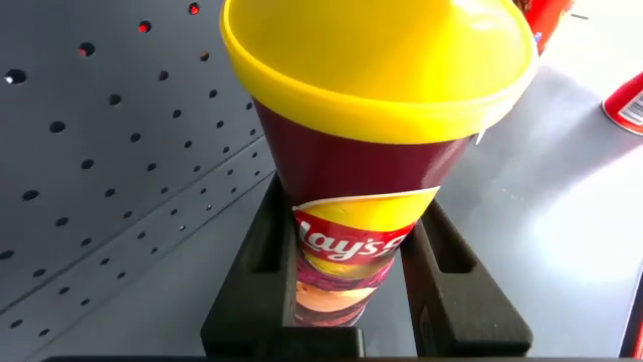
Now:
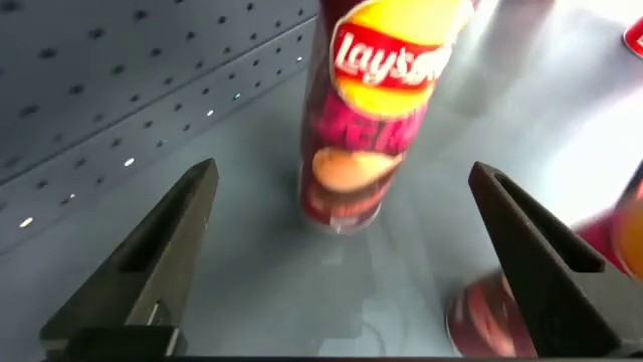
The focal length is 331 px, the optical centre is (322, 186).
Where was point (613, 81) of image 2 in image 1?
[600, 154]
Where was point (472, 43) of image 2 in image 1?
hidden
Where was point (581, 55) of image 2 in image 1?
[566, 127]
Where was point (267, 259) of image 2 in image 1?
out of view
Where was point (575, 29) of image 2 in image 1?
[557, 100]
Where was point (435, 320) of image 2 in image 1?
out of view
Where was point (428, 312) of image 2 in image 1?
out of view
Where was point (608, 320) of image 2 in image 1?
on the gripper
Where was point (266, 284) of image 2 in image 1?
out of view
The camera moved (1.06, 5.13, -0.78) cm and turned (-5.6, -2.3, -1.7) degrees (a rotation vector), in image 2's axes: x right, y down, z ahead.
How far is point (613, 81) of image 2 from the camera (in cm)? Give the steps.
Same point in image 1: (600, 154)
Lens distortion: small
With the camera's turn undone = (600, 154) rotated by (5.6, 2.3, 1.7) degrees = (629, 128)
Parallax in y = 128 - 81 = 47 px
Pixels from centre = 128 - 186 = -58 px
Depth = (focal length * move down - pixels from centre * move ahead) / parallax = (331 * 5.13 - (-58) * (-0.78)) / 47 = (1698.03 - 45.24) / 47 = 1652.79 / 47 = 35.2 cm
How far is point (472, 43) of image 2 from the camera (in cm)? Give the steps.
Same point in image 1: hidden, so can't triangulate
Depth by eye ≈ 37.0 cm
